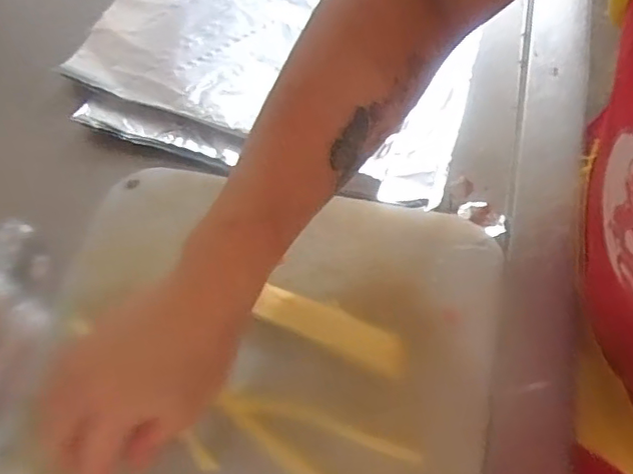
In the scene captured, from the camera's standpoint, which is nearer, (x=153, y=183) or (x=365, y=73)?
(x=365, y=73)

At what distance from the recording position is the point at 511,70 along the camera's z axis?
1.568 ft

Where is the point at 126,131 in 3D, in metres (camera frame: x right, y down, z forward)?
(-0.158, -0.088, 0.480)

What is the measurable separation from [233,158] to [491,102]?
0.21 meters

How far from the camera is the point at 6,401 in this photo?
0.36m

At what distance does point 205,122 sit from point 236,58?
0.247 ft

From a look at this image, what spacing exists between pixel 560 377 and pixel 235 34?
0.39m

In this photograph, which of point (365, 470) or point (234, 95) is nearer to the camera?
point (365, 470)

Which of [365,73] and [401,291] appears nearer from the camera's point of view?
[365,73]

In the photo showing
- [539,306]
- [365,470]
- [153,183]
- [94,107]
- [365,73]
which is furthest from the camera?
[94,107]

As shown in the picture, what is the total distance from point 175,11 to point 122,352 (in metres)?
0.35

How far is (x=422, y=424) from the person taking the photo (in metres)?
0.34

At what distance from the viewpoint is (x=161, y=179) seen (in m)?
0.44

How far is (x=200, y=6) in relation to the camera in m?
0.53

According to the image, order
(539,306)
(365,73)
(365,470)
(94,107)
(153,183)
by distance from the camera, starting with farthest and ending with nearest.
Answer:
(94,107) > (153,183) > (539,306) > (365,470) > (365,73)

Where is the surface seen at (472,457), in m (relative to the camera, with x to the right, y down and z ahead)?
(0.092, 0.130, 0.339)

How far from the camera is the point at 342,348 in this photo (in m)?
0.37

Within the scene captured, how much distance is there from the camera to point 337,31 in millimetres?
310

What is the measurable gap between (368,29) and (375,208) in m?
0.15

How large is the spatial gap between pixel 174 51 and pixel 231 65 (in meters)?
0.05

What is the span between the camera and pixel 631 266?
276 millimetres

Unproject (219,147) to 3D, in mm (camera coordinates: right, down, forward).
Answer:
(-78, -72, 466)

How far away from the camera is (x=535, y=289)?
390 millimetres
